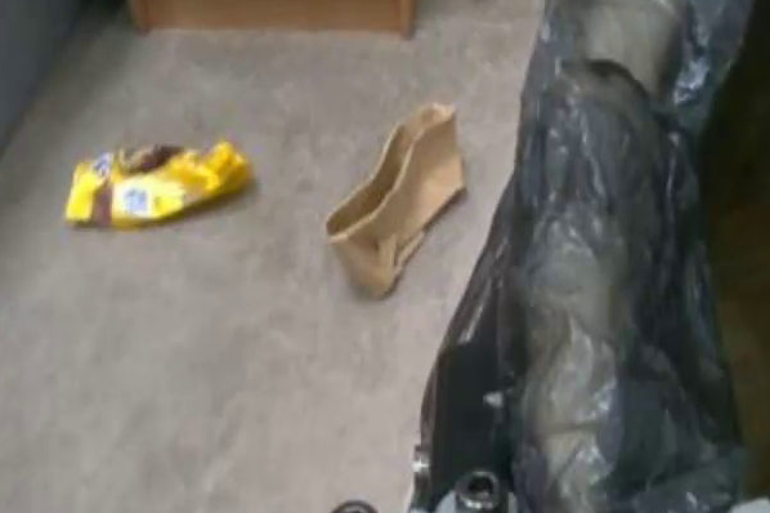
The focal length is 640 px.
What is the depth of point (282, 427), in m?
0.524
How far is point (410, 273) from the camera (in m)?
0.620
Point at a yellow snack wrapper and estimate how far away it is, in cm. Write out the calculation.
Pixel: (137, 187)
Endpoints: (68, 198), (253, 171)
Apparent span = sqrt((253 - 68)^2 + (198 - 171)^2) = 187 px
Real span ≈ 19.1 cm
Distance from the camera = focal length * real span / apparent span = 640 * 19.1 / 187 = 65.4 cm
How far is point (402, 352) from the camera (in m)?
0.567
